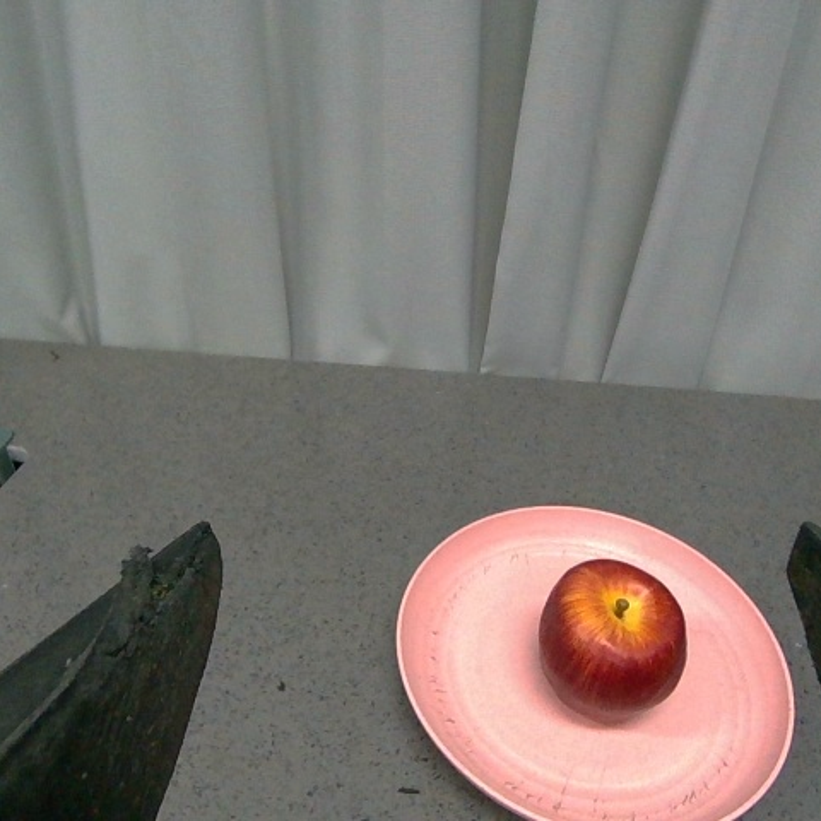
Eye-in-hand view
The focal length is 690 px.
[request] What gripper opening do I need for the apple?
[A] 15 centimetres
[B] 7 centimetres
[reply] [B] 7 centimetres
